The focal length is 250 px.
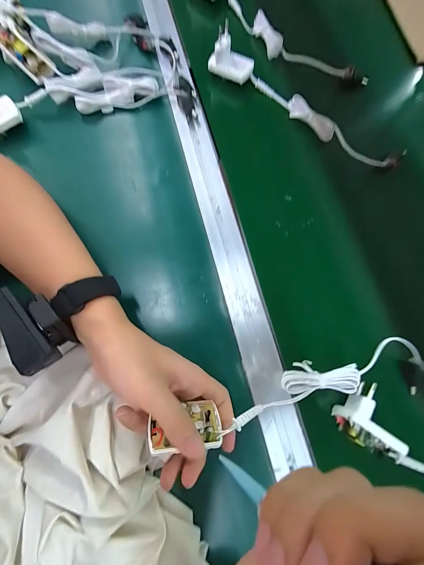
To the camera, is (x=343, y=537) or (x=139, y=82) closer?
(x=343, y=537)

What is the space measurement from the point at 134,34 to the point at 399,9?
23.46 inches

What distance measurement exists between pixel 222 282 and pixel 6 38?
1.351ft

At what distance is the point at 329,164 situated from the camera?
453mm

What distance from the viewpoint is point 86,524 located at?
18.9 cm

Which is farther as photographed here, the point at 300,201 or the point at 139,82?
the point at 300,201

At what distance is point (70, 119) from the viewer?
34.8cm

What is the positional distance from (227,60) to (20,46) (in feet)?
0.88

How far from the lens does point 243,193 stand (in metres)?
0.57

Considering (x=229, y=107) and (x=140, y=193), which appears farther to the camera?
(x=229, y=107)

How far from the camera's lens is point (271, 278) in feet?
2.12

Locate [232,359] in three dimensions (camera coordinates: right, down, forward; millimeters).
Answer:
(22, 86, 271)

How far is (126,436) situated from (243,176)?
0.52 meters

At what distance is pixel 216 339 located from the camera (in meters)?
0.28

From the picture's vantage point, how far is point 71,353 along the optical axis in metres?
0.25

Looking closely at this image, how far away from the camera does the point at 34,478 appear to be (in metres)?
0.21

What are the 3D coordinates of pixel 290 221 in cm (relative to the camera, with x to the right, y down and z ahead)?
(18.3, -14.1, 57.0)

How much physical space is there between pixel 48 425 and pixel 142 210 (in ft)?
0.78

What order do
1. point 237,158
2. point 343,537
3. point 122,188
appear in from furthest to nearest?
point 237,158, point 122,188, point 343,537

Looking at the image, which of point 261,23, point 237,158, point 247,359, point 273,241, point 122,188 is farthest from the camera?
point 273,241

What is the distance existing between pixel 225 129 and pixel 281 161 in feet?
0.40

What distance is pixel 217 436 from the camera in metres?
0.20

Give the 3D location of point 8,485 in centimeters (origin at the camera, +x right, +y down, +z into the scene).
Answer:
(-17.3, 17.3, 20.8)
